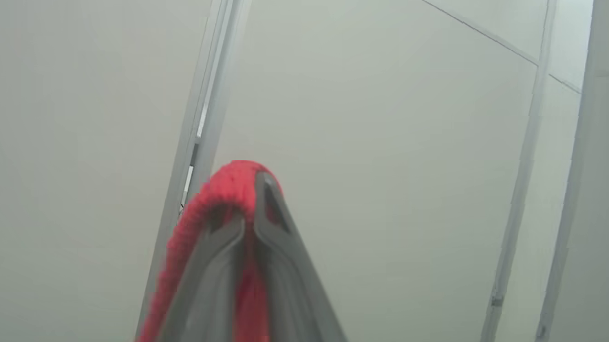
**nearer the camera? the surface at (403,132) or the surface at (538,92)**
the surface at (403,132)

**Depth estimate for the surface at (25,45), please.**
about 452 mm

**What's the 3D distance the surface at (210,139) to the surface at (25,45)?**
about 336 mm

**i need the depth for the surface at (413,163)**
about 906 mm

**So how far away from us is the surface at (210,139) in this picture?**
about 636 mm

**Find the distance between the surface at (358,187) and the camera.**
about 825 mm

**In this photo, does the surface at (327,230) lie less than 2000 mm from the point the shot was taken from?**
yes

